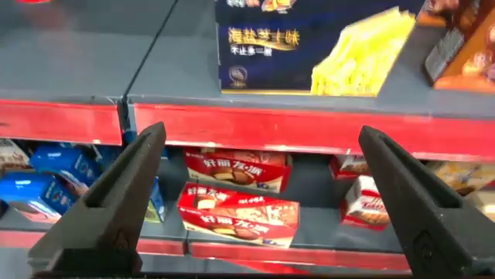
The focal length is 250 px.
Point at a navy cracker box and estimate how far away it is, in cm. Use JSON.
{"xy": [303, 46], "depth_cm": 22.0}
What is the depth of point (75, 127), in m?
0.261
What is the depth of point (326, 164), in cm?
70.6
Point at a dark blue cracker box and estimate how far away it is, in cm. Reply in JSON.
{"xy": [35, 193], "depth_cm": 49.2}
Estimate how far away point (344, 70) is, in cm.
23.8
